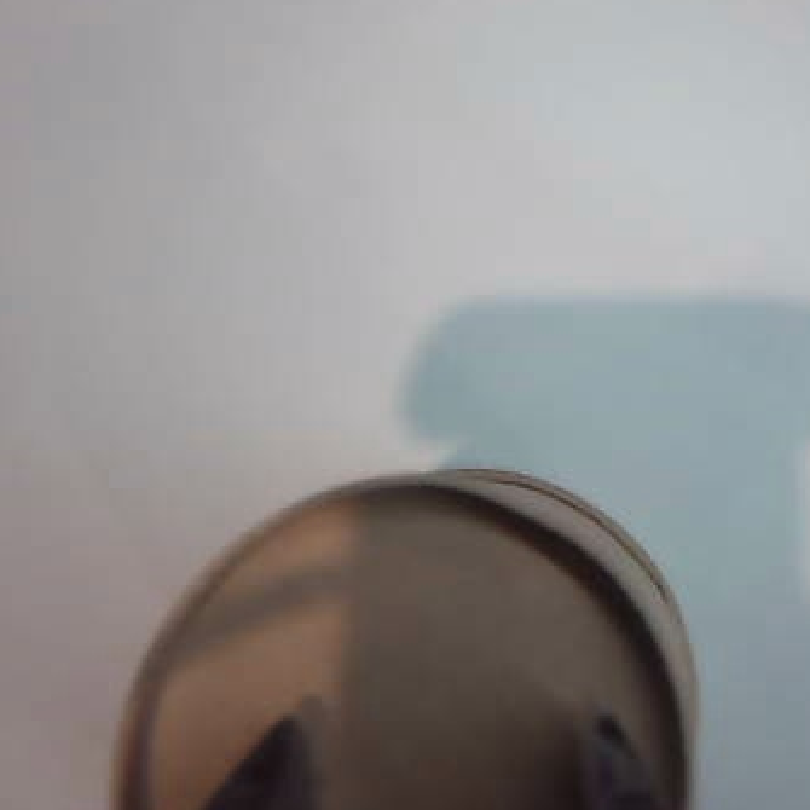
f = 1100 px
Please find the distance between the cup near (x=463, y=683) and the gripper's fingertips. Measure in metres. Approx. 0.007 m.
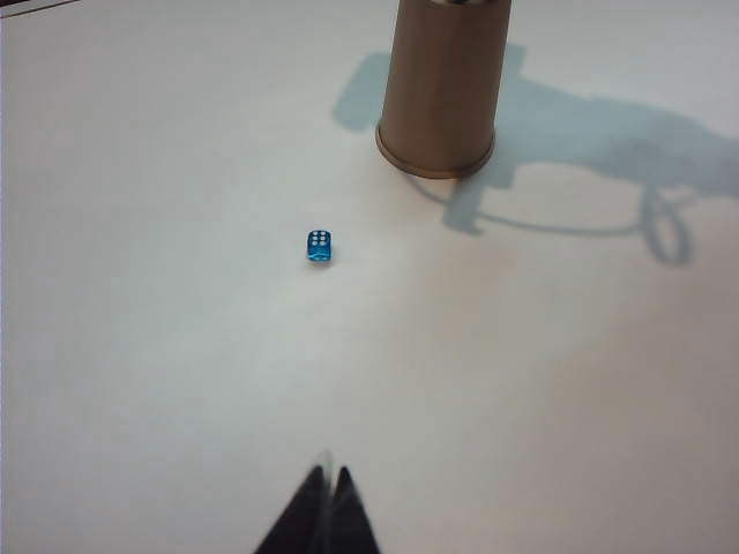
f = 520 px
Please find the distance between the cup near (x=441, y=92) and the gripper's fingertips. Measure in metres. Approx. 0.218 m.
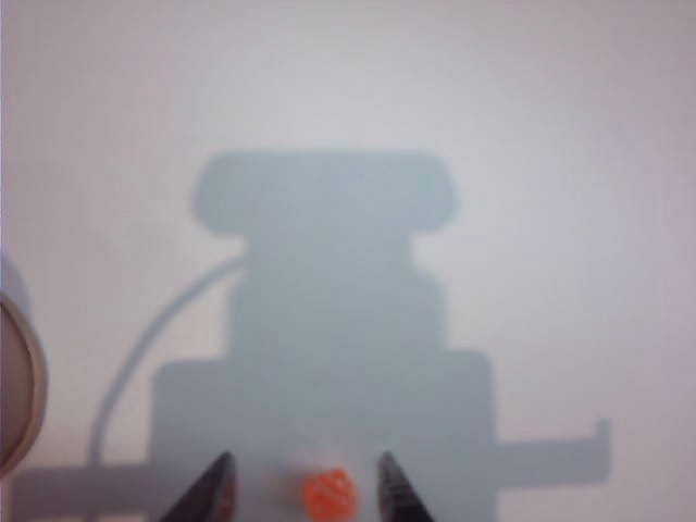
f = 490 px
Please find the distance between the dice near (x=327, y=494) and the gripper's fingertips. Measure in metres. Approx. 0.065 m.
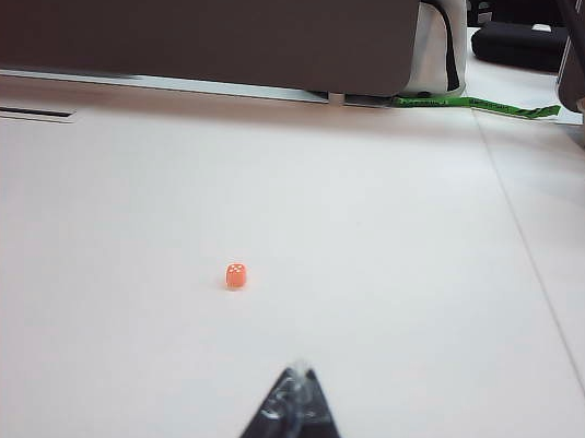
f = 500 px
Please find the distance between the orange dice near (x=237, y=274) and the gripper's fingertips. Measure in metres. Approx. 0.266 m.
